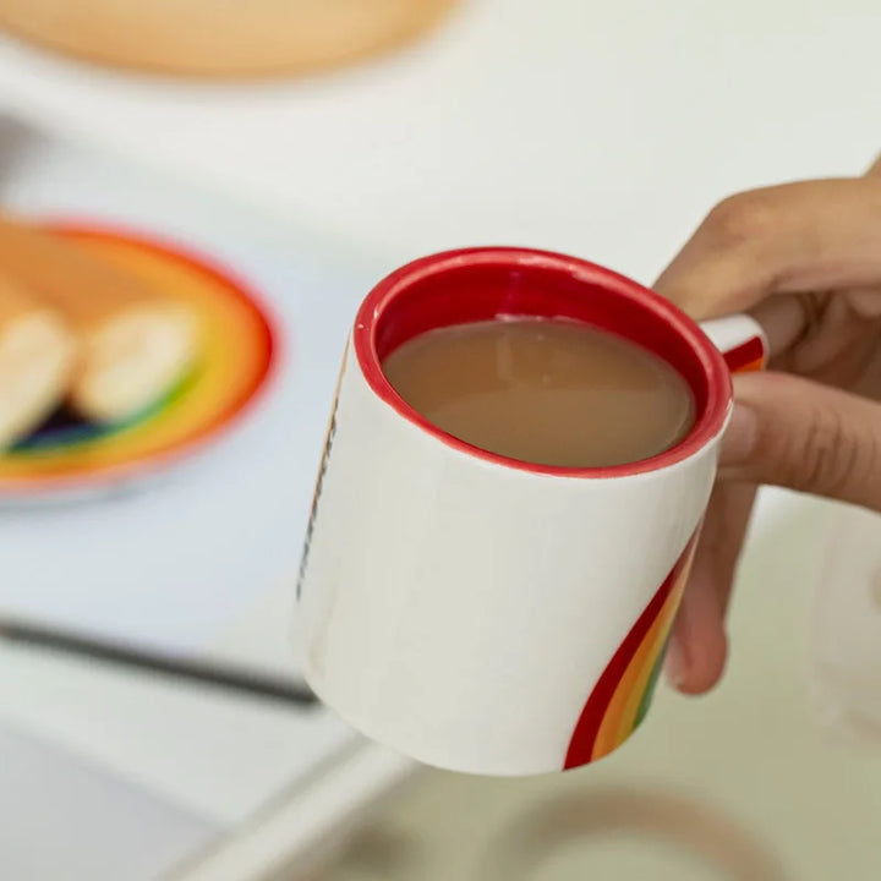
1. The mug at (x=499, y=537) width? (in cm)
7.3
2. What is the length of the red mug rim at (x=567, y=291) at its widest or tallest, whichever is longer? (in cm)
7.4
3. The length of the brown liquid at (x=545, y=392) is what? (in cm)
6.1
